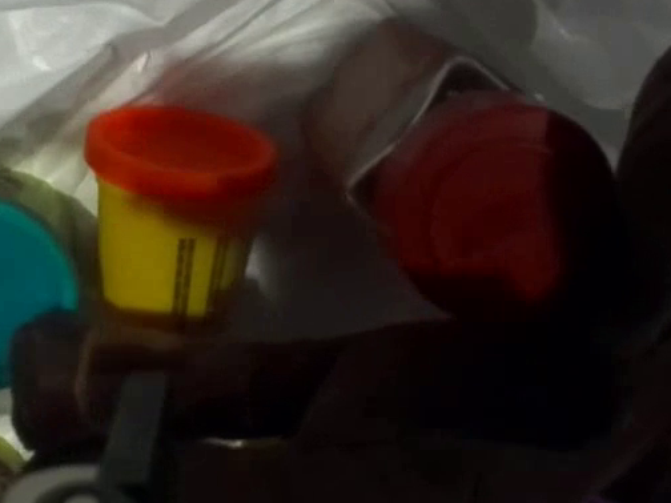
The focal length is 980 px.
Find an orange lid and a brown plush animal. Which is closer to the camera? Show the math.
Orange lid: at (175, 153), depth ≈ 25.4 cm
Brown plush animal: at (441, 433), depth ≈ 16.8 cm
Comparison: 16.8 < 25.4
Closer: brown plush animal
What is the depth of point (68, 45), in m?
0.224
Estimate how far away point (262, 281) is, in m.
0.298
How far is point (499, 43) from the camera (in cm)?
24.7
